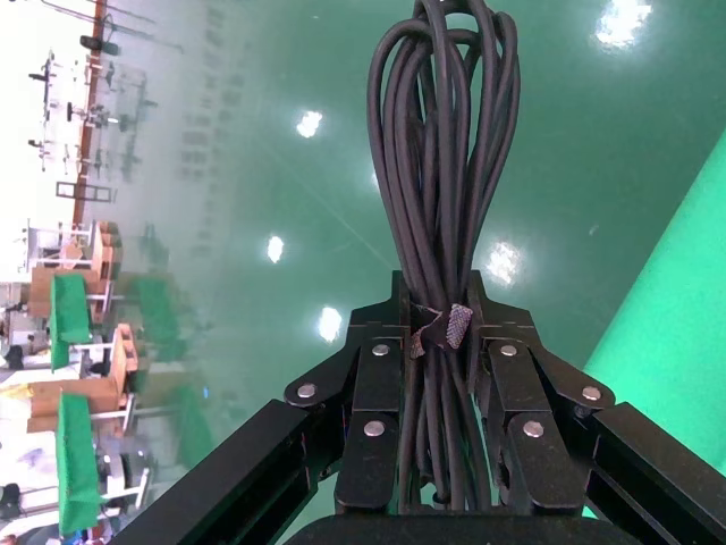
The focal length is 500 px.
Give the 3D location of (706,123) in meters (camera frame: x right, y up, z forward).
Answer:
(0.246, 0.107, 0.331)

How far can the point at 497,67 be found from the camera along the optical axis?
0.443 feet

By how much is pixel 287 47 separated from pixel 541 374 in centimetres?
90.5

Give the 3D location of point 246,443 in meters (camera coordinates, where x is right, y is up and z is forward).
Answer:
(-0.022, -0.032, 0.094)

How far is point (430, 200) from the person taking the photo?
14.4 cm

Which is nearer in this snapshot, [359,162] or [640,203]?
[640,203]

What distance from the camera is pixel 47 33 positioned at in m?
4.040

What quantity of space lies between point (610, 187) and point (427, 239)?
0.316 meters

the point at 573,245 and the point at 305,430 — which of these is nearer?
the point at 305,430

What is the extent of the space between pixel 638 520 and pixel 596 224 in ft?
1.175

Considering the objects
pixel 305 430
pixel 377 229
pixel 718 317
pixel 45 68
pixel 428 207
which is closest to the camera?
pixel 305 430

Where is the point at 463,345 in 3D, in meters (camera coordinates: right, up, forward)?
(0.030, -0.022, 0.143)

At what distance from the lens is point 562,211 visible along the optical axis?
0.431 meters

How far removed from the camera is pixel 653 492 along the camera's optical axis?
0.273 feet

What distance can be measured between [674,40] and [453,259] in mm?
335

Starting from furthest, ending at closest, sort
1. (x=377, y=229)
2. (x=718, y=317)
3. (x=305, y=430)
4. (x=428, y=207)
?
(x=377, y=229) > (x=718, y=317) > (x=428, y=207) > (x=305, y=430)

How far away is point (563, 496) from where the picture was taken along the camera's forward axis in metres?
0.076

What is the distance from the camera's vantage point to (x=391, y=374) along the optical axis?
110mm

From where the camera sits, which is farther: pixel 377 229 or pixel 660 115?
pixel 377 229

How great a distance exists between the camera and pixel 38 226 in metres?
4.445

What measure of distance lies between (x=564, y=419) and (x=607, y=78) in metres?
0.380

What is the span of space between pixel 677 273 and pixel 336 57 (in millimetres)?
587

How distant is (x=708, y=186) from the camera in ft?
1.084
